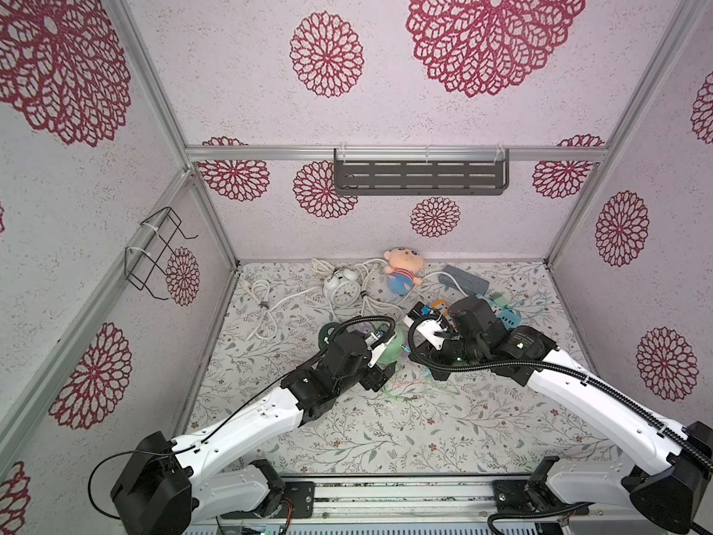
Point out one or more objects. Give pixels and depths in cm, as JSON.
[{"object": "plush boy doll", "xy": [402, 266], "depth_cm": 112.4}]
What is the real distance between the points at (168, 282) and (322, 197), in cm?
50.8
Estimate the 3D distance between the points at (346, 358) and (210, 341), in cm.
69.5
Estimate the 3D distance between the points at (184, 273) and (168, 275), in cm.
7.3
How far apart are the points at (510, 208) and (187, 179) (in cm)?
99.2
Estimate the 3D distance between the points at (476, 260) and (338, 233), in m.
0.527
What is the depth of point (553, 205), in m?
1.112
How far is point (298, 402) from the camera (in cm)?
54.3
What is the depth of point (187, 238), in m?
0.897
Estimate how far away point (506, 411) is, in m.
0.891
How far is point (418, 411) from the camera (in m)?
0.887
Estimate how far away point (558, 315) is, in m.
1.088
